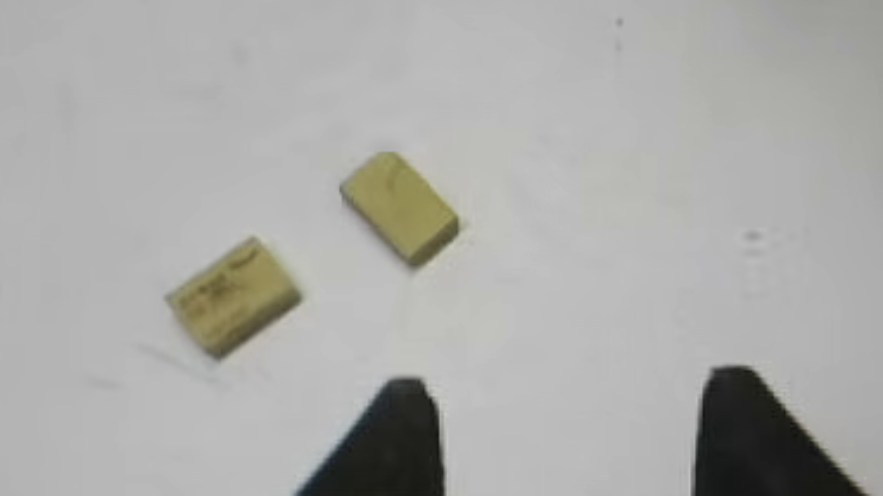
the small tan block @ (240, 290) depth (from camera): 33.9 centimeters
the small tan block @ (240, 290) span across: 3.2 centimeters
